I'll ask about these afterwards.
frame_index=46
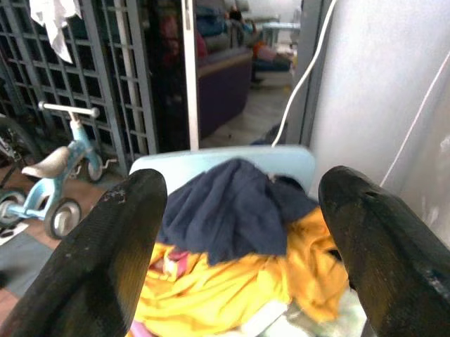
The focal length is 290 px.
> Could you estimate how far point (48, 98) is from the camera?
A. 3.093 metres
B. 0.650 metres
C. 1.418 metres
C.
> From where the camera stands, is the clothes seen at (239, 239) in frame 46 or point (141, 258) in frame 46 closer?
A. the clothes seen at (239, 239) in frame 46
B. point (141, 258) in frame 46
B.
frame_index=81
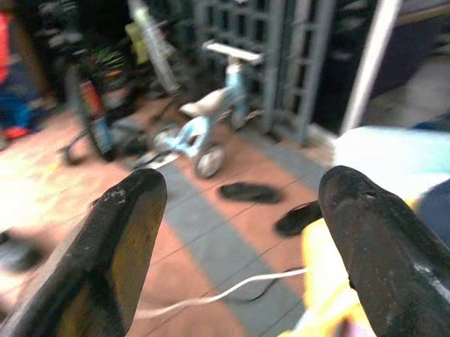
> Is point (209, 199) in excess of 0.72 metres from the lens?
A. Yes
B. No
A.
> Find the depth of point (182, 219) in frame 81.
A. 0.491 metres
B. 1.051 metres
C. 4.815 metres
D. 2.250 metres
B.
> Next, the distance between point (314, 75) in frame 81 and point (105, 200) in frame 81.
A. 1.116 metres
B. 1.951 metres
A.
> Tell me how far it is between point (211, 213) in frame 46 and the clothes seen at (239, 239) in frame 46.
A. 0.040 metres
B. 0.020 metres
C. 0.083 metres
A.
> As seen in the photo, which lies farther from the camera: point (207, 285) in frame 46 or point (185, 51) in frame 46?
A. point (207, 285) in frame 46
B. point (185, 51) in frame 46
B.
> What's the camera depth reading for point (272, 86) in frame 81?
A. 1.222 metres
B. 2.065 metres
A.
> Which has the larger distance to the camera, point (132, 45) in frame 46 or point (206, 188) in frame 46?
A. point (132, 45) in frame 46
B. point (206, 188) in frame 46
A.
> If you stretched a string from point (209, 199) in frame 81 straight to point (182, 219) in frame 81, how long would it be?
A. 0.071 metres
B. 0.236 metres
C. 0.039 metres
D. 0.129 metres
D.
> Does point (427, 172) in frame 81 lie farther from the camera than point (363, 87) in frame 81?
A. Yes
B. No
B.
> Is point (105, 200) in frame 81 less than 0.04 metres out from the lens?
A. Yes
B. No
B.
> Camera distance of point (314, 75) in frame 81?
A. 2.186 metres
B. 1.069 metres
B.
